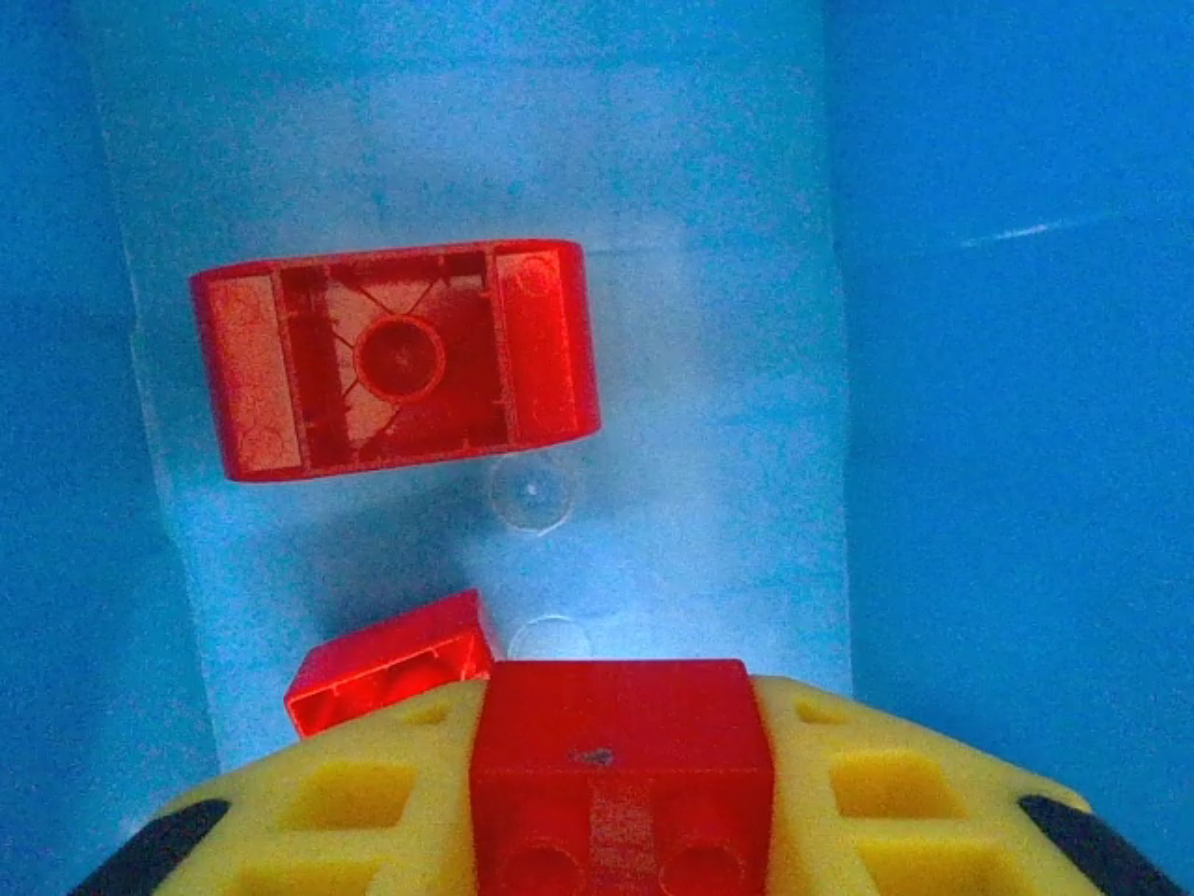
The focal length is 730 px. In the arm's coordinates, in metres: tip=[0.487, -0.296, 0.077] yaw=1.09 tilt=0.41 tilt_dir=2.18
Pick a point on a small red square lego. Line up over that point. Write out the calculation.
Small red square lego: pixel (624, 775)
Spot straight below the gripper: (616, 724)
Offset right in the image ≈ -0.004 m
Offset up in the image ≈ 0.006 m (as if seen from straight overhead; perspective puts the point's pixel below the landing spot)
Image right, in the arm's axes = (cos(yaw), sin(yaw)) = (cos(1.09), sin(1.09)) = (0.462, 0.887)
Image up, in the arm's axes = (-sin(yaw), cos(yaw)) = (-0.887, 0.462)
Move = offset right · image right + offset up · image up = -0.004 · (0.462, 0.887) + 0.006 · (-0.887, 0.462) = (-0.007, -0.001) m
Goal = tip + move = (0.487, -0.296) + (-0.007, -0.001) = (0.480, -0.297) m
Length of the move = √((-0.007)² + (-0.001)²) = 0.007 m
Lined up before the move (within 0.02 m)? 0.007 < 0.02, so yes
